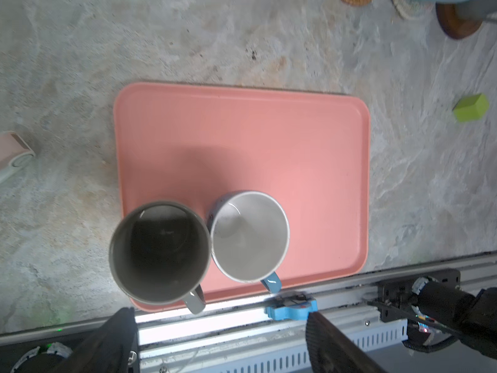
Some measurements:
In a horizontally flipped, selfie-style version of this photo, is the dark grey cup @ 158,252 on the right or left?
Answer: Right.
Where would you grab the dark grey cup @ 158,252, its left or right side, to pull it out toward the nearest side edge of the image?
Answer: Left.
